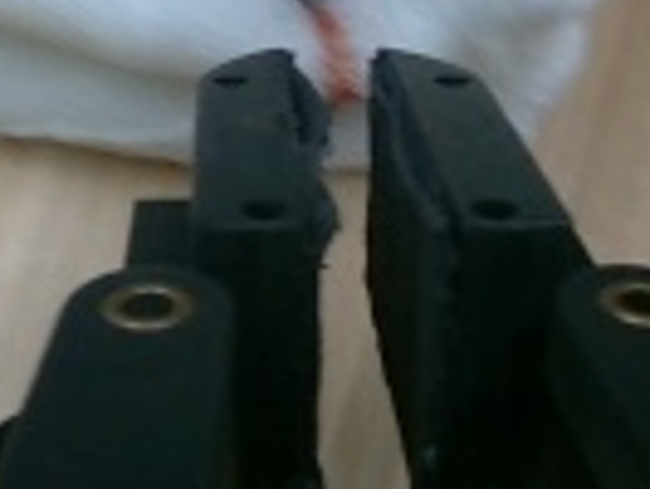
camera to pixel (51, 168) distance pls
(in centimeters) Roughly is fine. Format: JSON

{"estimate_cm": 14}

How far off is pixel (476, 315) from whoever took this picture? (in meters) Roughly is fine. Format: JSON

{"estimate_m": 0.08}

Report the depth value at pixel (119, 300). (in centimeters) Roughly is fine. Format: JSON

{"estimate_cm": 7}

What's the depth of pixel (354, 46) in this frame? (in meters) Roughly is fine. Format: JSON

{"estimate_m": 0.12}

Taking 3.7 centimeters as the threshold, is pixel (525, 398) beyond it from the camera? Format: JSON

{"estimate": true}

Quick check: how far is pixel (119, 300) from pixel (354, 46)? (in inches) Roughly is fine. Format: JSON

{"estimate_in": 2}

